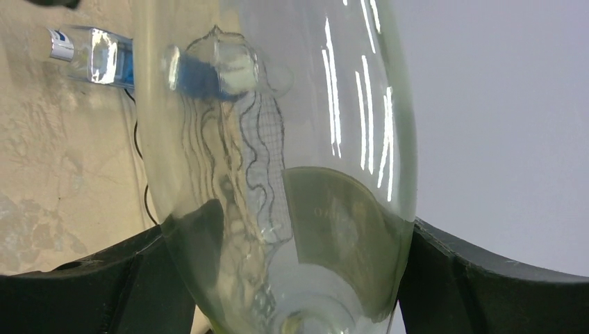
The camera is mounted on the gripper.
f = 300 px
For alignment with the bottle @ (92, 51), the direction of travel is left.
Depth-wise, along the approach, the bottle @ (92, 51) lies in front of the fingers by 23.9 centimeters.
